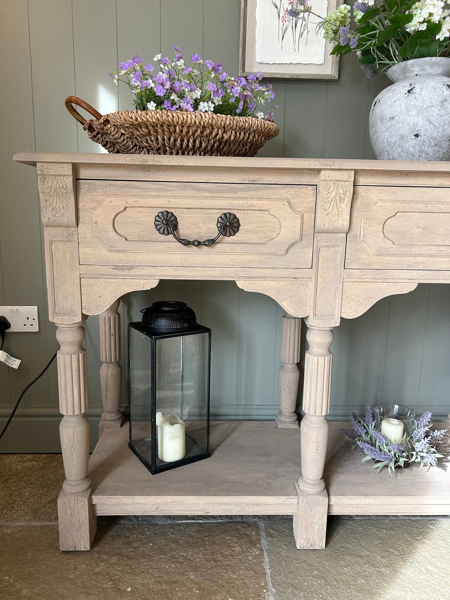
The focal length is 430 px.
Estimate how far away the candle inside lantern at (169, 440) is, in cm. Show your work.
Opposite edges: (169, 414), (172, 461)
Actual size ≈ 12.2 cm
Size in the image = √((172 - 169)² + (461 - 414)²) = 47 px
Distance from the camera = focal length × actual size / size in the image = 430 × 12.2 / 47 = 111.6 cm
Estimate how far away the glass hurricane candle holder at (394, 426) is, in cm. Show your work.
Opposite edges: (375, 416), (414, 416)
Actual size ≈ 11.2 cm
Size in the image = 414 - 375 = 39 px
Distance from the camera = focal length × actual size / size in the image = 430 × 11.2 / 39 = 123.5 cm
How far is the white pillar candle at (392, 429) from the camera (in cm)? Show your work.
Opposite edges: (392, 418), (392, 443)
Actual size ≈ 6.9 cm
Size in the image = 443 - 418 = 25 px
Distance from the camera = focal length × actual size / size in the image = 430 × 6.9 / 25 = 118.7 cm
